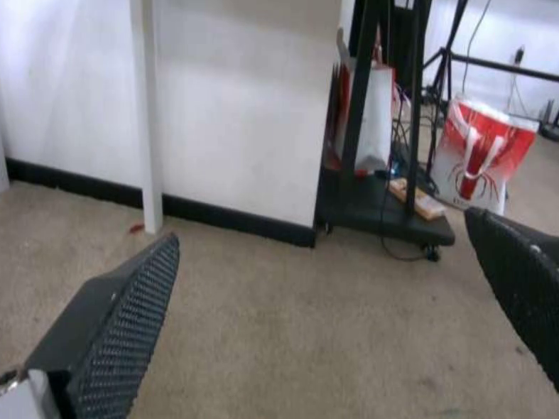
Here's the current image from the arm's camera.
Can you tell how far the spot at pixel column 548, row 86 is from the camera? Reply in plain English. It's about 2.574 metres away.
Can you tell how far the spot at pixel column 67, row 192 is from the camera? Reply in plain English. It's about 1.017 metres away.
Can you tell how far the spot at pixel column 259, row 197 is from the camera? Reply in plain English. It's about 0.950 metres away.
